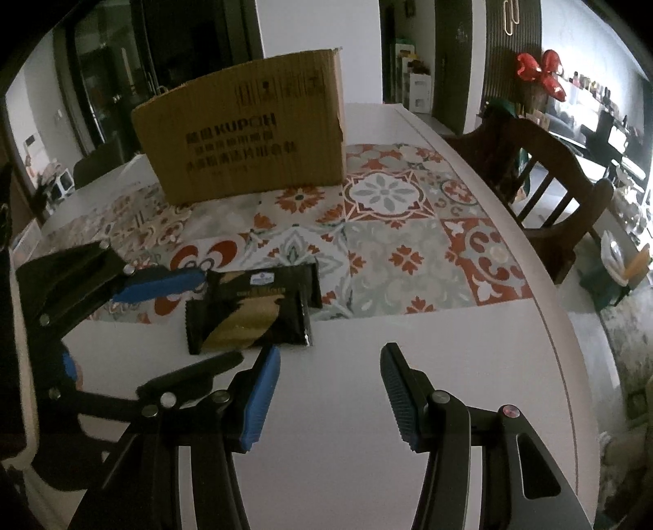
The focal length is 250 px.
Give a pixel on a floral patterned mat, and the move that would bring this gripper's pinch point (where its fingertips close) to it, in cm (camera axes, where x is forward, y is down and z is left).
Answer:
(392, 245), offset (7.5, -6.6, -5.0)

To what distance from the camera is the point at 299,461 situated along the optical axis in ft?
0.369

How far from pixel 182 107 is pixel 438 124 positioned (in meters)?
3.205

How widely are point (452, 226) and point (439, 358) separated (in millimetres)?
132

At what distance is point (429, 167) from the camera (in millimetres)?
286

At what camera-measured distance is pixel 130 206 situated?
32.2 cm

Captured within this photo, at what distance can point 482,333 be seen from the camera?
14.9 centimetres

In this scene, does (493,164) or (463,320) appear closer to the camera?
(463,320)

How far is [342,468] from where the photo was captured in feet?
0.357

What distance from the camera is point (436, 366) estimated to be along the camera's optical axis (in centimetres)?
14.0

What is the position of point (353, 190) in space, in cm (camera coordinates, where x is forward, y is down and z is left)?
(25.9, -9.8, -2.4)

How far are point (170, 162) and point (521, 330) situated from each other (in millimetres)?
379

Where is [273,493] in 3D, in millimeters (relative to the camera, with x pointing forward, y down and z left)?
(100, 119, 32)

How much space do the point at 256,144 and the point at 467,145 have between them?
47.8cm

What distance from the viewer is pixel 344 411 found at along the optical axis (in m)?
0.130

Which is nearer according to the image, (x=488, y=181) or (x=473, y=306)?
(x=473, y=306)

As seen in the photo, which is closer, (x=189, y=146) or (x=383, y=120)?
(x=189, y=146)

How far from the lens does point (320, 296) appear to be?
0.548ft

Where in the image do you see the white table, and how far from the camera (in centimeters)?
(367, 408), 13.0 centimeters

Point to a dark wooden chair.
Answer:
[543,175]
